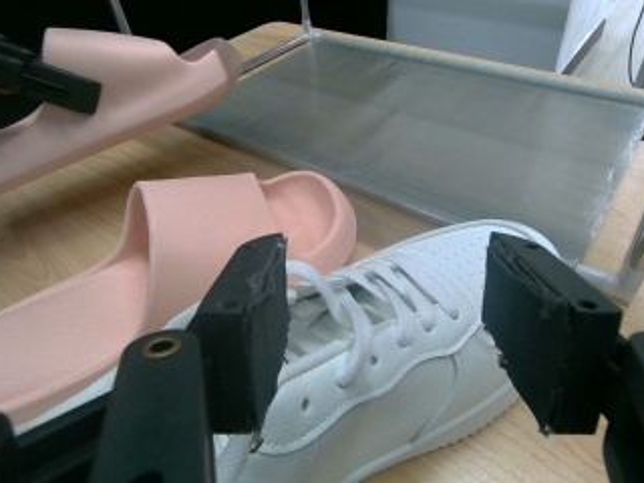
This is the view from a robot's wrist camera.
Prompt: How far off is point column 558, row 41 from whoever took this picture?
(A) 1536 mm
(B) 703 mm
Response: A

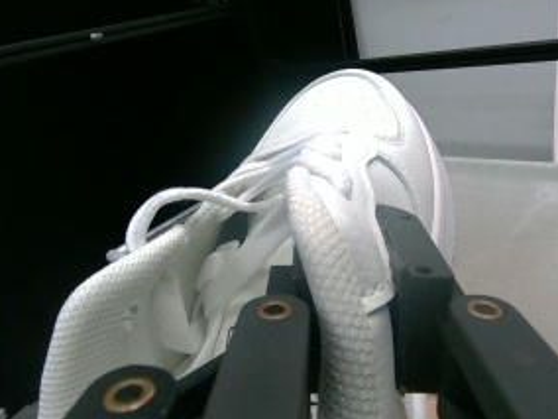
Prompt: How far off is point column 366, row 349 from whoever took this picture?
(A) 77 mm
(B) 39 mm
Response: A

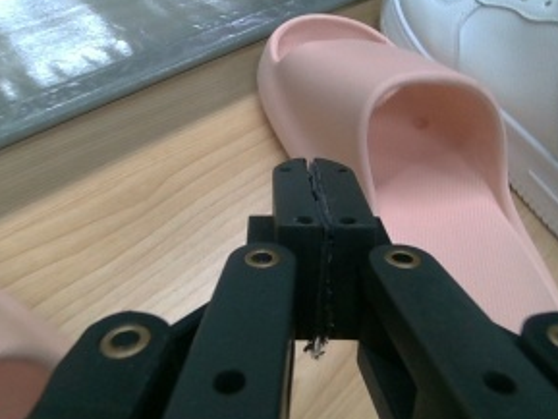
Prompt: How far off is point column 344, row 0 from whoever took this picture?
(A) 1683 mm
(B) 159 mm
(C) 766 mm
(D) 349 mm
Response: D

